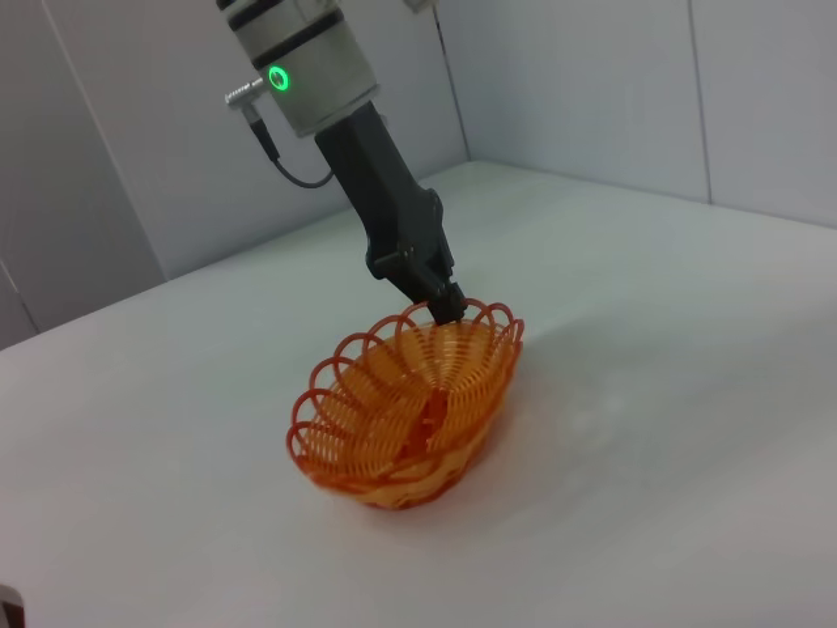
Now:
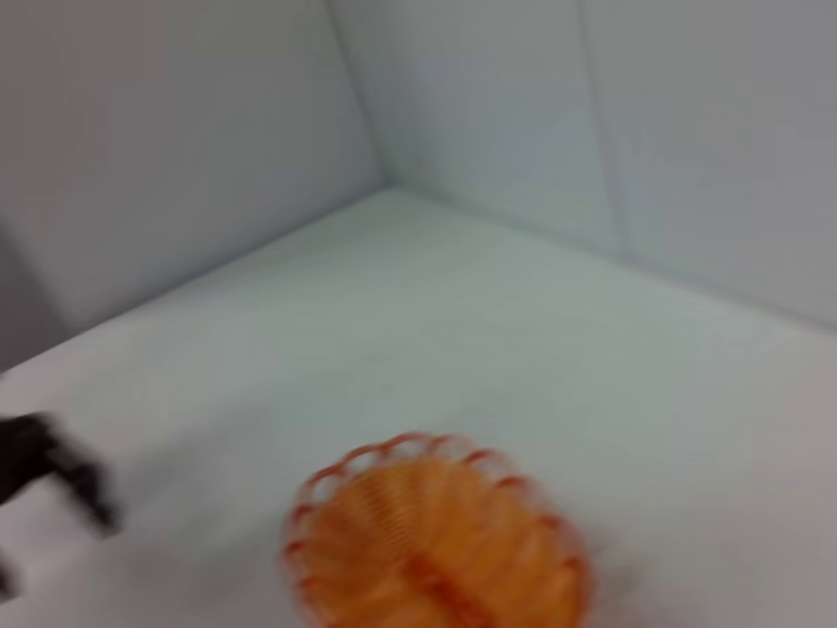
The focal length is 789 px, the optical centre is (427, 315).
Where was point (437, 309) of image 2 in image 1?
[523, 245]
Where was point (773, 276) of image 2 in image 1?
out of view
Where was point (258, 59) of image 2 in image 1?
[354, 31]
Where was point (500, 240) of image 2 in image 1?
[581, 193]
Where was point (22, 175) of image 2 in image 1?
[137, 124]
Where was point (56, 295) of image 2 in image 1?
[158, 241]
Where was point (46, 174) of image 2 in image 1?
[158, 124]
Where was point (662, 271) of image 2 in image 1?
[747, 205]
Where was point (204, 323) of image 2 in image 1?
[296, 265]
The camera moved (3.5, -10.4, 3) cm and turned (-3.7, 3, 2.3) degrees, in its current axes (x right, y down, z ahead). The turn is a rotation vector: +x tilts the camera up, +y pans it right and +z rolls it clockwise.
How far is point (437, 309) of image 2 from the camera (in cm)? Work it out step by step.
Same point in image 1: (523, 245)
Lens distortion: small
Without the rotation = (523, 245) rotated by (3.7, -3, -2.3) degrees = (478, 191)
Shift in y = 191 - 309 = -118 px
Pixels from centre = 191 - 315 = -124 px
Depth = (focal length * move down - pixels from centre * move ahead) / shift = (789 * (-10.4) - (-124) * 3) / (-118) = (-8205.6 - (-372)) / (-118) = -7833.6 / (-118) = 66.4 cm
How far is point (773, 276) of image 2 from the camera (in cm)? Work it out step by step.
Same point in image 1: out of view, so can't triangulate
Depth by eye ~ 51.9 cm
